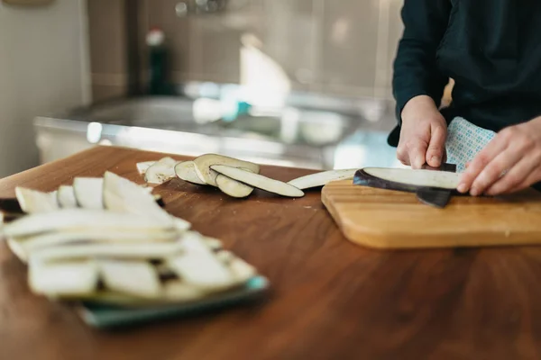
(1) From end to end, how long is the dish soap bottle? Use meters. Leave out the unit.
Solution: 0.21
(2) Distance between the eggplant slice near column 407, row 179 and the dish soap bottle near column 158, row 63 please
Use meters. Leave out the unit.
Solution: 1.77
(3) Checking: how far is the eggplant slice near column 407, row 179 from my camera right now? Use meters. Leave out the unit.
Solution: 1.49
